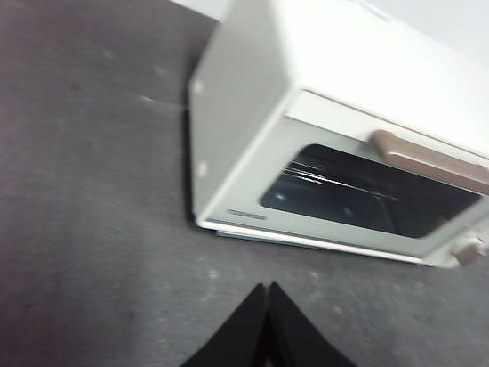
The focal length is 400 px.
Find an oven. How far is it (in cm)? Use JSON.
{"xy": [350, 152], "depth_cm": 32.4}
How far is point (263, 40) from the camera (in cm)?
32.1
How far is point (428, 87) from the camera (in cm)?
36.9
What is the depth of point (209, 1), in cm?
67.3
